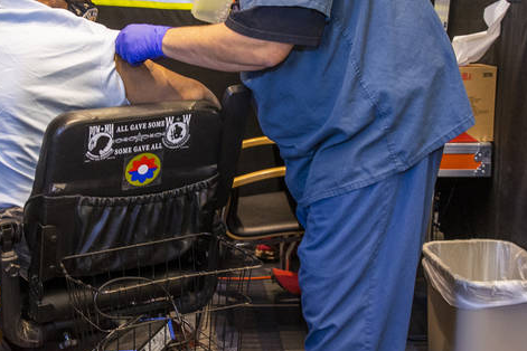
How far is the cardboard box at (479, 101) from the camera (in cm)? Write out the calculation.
Endpoints: (477, 63), (482, 142)
Real size ≈ 23.7 cm
Size in pixels = √((482 − 477)² + (142 − 63)²) = 79 px
Focal length ≈ 770 px
Depth = focal length × real size ÷ size in pixels = 770 × 23.7 ÷ 79 = 231.0 cm
